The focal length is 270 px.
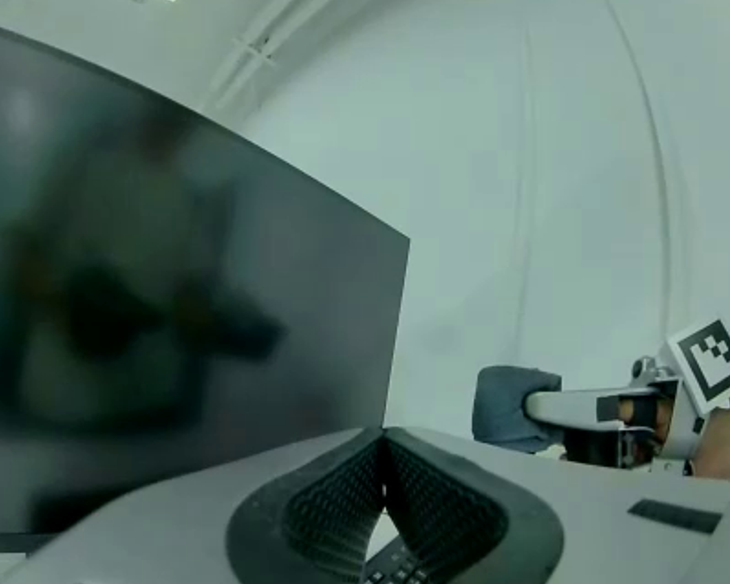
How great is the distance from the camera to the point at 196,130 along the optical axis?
18.5cm

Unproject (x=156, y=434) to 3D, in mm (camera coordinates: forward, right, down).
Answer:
(175, -165, 111)

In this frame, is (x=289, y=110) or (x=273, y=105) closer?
(x=289, y=110)

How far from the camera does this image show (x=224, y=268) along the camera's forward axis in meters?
0.22

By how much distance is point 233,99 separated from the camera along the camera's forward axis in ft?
7.71

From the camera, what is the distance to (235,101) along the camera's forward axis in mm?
2425

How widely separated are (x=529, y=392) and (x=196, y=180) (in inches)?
12.87

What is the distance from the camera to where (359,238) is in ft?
1.14

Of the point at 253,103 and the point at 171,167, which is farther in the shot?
the point at 253,103

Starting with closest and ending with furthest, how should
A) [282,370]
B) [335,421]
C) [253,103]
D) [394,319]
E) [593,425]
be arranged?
[593,425] < [282,370] < [335,421] < [394,319] < [253,103]

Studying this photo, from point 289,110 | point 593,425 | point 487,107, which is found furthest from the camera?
point 289,110

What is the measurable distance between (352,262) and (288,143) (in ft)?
5.36

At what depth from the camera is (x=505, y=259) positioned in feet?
1.87

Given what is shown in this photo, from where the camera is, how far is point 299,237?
276mm

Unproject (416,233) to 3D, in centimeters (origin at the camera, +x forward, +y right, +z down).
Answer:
(77.1, 14.6, -16.9)

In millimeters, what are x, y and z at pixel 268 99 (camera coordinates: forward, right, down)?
(2320, -963, -1874)

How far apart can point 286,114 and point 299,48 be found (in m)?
0.88

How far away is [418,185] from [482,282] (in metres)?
0.38

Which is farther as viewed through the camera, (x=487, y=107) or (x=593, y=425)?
(x=487, y=107)

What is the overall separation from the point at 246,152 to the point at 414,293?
577mm

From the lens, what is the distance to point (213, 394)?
214 millimetres

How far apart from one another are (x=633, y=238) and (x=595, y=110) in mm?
339

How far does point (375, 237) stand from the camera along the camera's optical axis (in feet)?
1.22
